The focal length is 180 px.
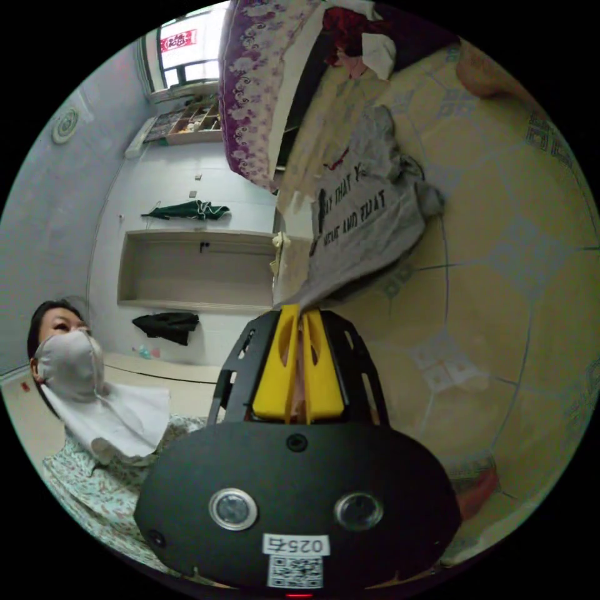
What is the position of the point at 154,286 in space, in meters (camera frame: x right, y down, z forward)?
(-2.085, -0.261, 2.003)

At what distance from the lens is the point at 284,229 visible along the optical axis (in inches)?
63.03

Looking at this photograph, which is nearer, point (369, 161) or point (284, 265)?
point (369, 161)

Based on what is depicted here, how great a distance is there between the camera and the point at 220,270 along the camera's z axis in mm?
2285

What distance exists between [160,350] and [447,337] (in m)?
2.648

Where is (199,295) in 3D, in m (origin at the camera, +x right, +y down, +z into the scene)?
(-1.387, -0.123, 2.186)

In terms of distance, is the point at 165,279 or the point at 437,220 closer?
the point at 437,220

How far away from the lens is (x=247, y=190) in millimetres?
2059

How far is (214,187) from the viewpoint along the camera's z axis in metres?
1.920

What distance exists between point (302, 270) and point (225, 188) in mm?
2045

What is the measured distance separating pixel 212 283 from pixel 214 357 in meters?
0.983

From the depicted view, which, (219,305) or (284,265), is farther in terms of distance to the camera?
(219,305)

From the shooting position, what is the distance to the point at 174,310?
1.881 metres

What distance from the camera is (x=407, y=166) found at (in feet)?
0.662

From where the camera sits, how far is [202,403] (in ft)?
3.942

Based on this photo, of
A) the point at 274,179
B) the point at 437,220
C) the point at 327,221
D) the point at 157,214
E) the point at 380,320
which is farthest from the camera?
the point at 157,214

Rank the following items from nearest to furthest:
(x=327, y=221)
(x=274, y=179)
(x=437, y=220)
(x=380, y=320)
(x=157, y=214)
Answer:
(x=437, y=220) → (x=380, y=320) → (x=327, y=221) → (x=274, y=179) → (x=157, y=214)

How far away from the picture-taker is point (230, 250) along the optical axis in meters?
2.310

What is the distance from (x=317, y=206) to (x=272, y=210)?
72.02 inches

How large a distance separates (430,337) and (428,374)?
5.0 cm

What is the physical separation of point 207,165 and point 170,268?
62.03 inches

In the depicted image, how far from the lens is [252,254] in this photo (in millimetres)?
2396

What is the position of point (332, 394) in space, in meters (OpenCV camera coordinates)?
(0.012, 0.035, 0.064)
